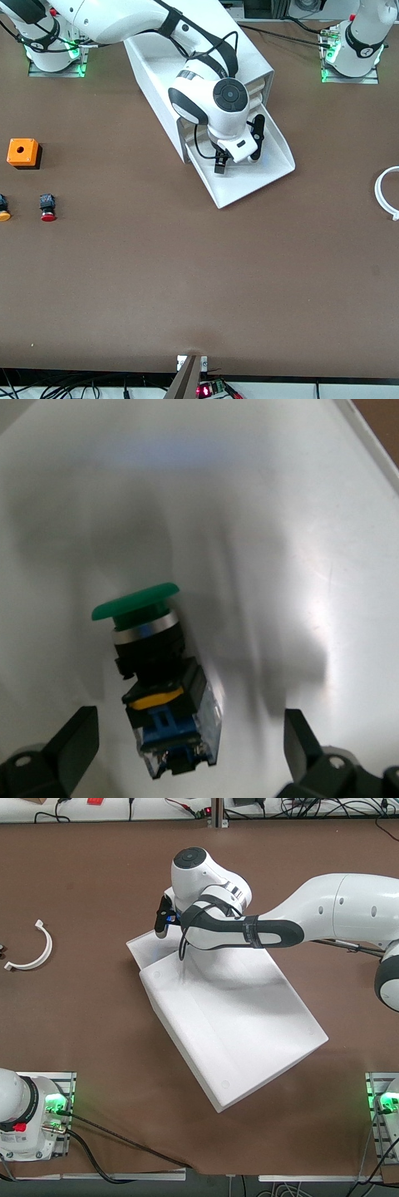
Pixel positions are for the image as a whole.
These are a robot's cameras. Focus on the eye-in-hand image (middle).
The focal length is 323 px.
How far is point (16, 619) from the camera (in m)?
0.17
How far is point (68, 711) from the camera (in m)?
0.18
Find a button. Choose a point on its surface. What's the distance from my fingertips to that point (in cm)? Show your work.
Where the fingertips would meet: at (194, 717), depth: about 16.4 cm
Button: at (155, 673), depth: about 13.7 cm
Forward = object depth - fingertip depth = 13.7 - 16.4 = -2.7 cm
Right of the fingertips: about -1.5 cm
Down from the fingertips: about -2.8 cm
Distance = sqrt(forward^2 + right^2 + down^2) = sqrt((-2.7)^2 + (-1.5)^2 + (-2.8)^2) = 4.2 cm
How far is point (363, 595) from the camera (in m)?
0.15
